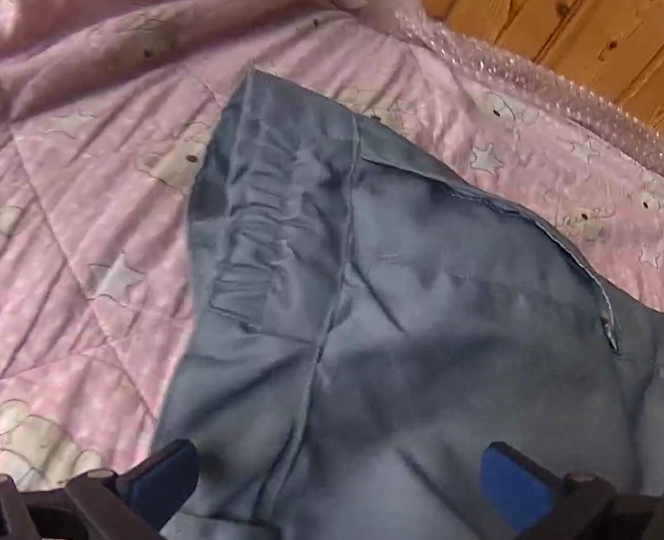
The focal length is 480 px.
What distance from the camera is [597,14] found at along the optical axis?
33.3cm

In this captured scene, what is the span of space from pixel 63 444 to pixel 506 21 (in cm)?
44.6

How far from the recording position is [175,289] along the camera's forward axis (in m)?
0.21

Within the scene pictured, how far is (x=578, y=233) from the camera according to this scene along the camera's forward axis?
1.087 feet

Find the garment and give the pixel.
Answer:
(433,319)

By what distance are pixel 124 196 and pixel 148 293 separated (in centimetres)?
5.8

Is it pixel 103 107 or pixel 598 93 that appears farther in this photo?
pixel 598 93

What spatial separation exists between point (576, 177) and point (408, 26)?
18.9cm

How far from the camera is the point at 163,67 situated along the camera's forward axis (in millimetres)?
290

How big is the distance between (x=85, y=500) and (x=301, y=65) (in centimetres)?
31.7

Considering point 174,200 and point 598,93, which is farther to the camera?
point 598,93

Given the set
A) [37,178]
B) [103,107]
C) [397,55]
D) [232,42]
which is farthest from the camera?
[397,55]

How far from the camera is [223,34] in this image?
31.6 cm

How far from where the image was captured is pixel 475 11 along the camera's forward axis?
373 mm

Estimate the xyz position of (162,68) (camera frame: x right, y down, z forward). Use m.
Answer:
(-0.112, -0.138, 0.290)

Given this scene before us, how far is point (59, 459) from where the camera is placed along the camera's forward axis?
0.16 m

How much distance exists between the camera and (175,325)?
0.21m

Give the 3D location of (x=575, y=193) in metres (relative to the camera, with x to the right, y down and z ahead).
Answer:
(0.198, -0.069, 0.357)
